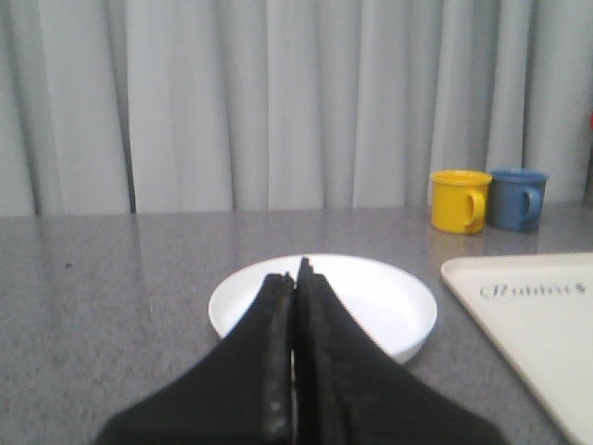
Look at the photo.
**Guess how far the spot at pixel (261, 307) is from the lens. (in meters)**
0.100 m.

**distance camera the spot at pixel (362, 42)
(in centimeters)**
65.8 cm.

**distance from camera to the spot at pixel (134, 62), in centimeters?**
65.2 cm.

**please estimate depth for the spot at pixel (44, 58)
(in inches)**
25.8 in.

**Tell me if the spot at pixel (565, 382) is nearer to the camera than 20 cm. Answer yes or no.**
No.

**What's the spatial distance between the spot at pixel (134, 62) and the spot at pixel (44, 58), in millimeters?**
131 mm.

